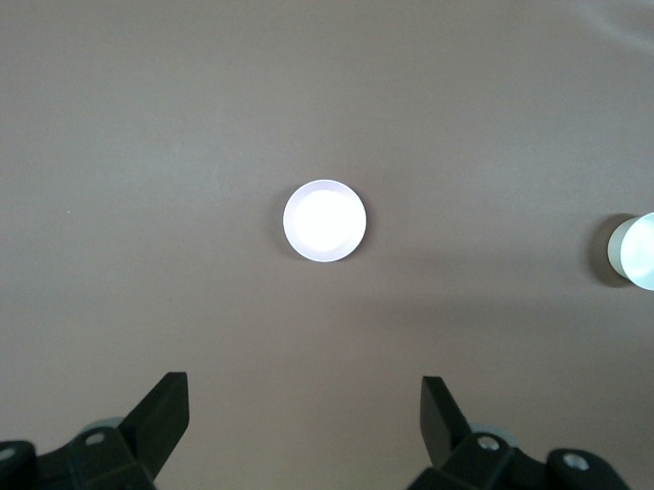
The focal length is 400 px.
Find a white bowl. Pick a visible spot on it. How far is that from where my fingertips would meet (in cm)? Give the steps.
Where the fingertips would meet: at (305, 399), depth ~ 16.4 cm
White bowl: at (323, 213), depth ~ 60.7 cm
Ahead = object depth - fingertip depth = 60.7 - 16.4 = 44.3 cm
Right of the fingertips ~ 0.0 cm
Down from the fingertips ~ -11.7 cm
Distance = sqrt(ahead**2 + right**2 + down**2) = sqrt(44.3**2 + 0.0**2 + (-11.7)**2) = 45.8 cm
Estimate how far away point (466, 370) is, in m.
0.633
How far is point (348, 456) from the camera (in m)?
0.646
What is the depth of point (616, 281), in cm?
62.3
